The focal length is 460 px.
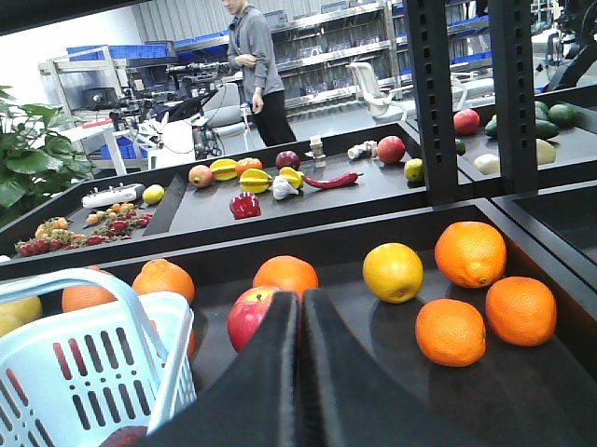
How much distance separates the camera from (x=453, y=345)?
1.621 feet

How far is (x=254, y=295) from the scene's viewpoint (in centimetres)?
60.8

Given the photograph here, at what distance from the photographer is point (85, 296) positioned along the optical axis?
767 millimetres

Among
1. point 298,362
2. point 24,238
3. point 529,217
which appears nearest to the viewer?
point 298,362

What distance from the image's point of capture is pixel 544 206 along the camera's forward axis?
2.494 feet

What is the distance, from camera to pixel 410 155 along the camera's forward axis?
1.362m

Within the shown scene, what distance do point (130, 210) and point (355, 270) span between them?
2.956 ft

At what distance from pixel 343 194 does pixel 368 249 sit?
15.08 inches

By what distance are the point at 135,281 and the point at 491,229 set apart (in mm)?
550

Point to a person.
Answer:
(250, 65)

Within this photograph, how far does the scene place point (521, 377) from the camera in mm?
493

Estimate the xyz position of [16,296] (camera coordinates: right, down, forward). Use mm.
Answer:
(-195, 58, 325)

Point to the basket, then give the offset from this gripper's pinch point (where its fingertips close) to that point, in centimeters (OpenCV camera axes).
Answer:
(94,373), offset (-21.8, 14.3, 38.3)

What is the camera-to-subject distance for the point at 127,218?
1294mm

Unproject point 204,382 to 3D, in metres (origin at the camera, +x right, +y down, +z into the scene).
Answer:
(-0.118, 0.215, 0.592)

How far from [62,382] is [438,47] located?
0.689 meters

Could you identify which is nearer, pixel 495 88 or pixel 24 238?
pixel 495 88

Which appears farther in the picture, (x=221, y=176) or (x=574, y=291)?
(x=221, y=176)

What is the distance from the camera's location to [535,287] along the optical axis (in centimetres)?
51.7
